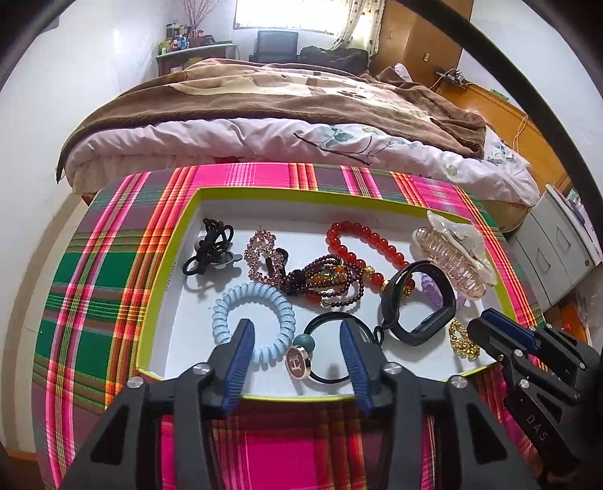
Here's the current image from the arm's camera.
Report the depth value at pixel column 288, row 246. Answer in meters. 0.188
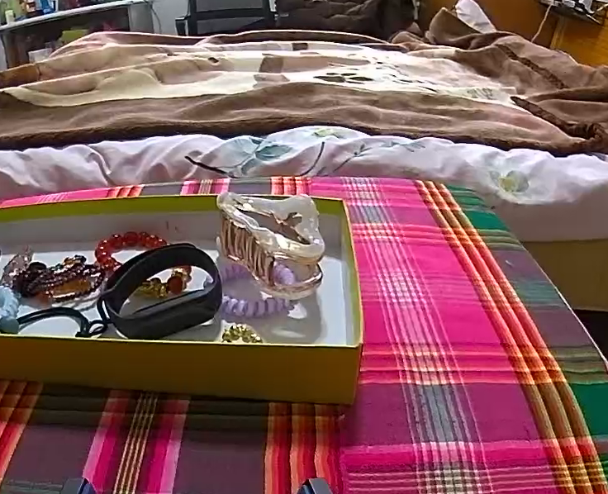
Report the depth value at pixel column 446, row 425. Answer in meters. 0.214
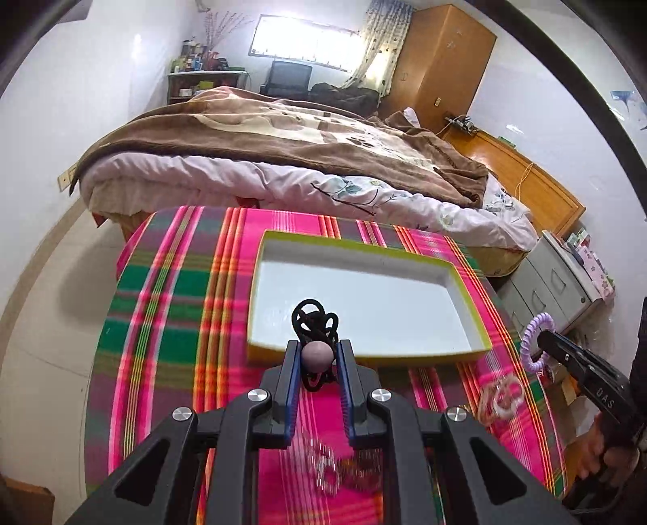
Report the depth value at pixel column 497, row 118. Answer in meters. 1.294
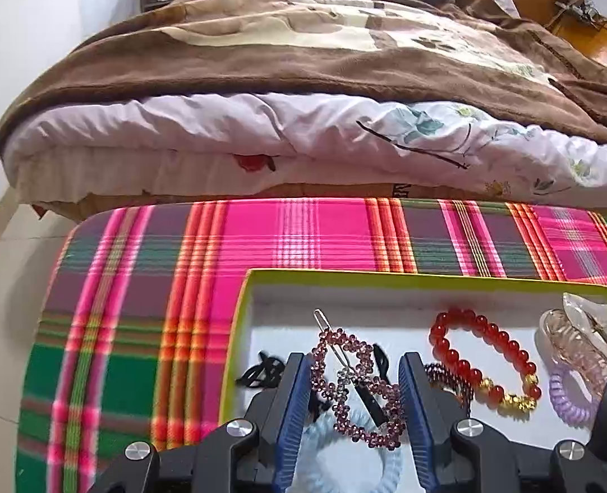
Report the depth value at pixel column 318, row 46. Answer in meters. 0.695
